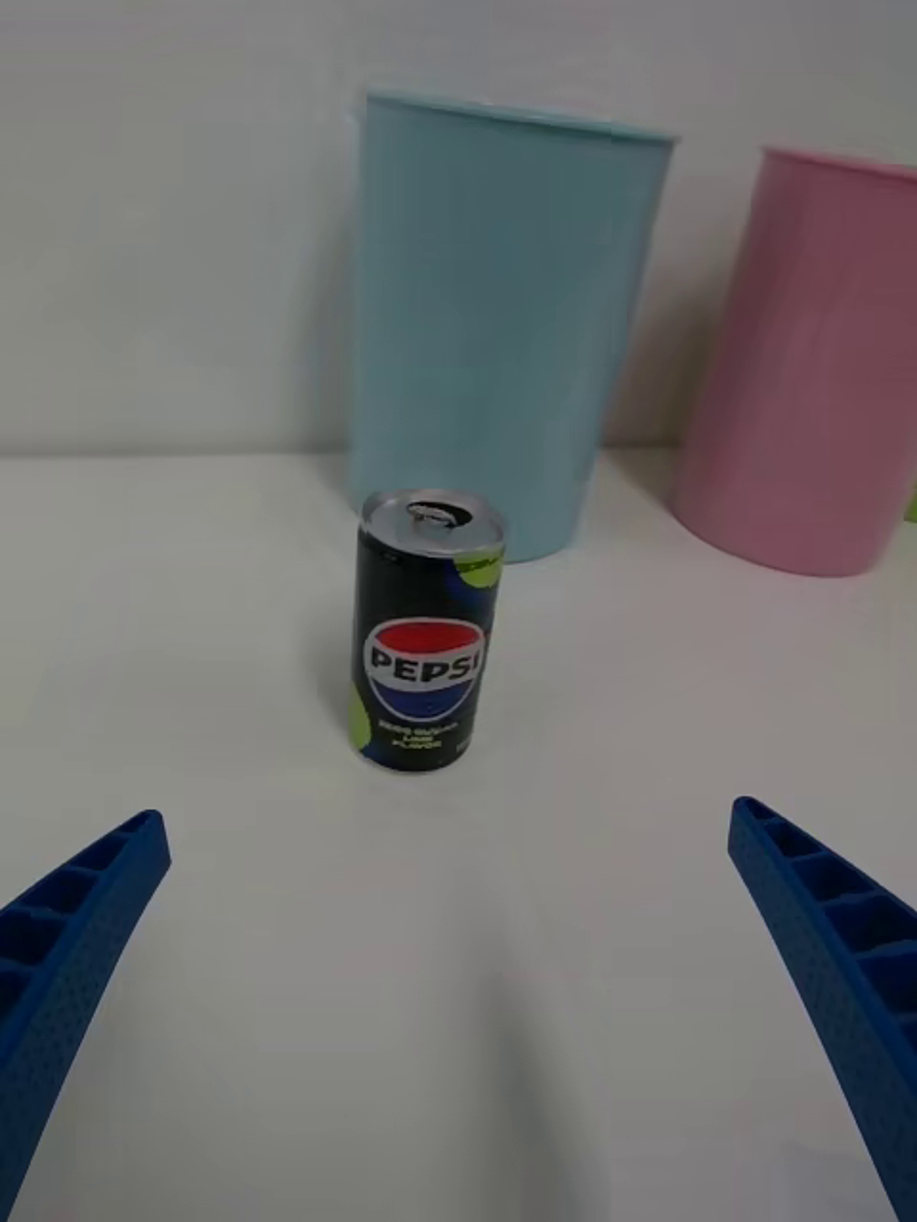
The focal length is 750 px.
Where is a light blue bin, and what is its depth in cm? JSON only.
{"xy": [501, 317], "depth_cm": 36.5}
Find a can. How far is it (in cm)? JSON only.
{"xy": [430, 629], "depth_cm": 25.8}
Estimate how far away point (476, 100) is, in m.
0.453
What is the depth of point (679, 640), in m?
0.405
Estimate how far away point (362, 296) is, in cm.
40.2
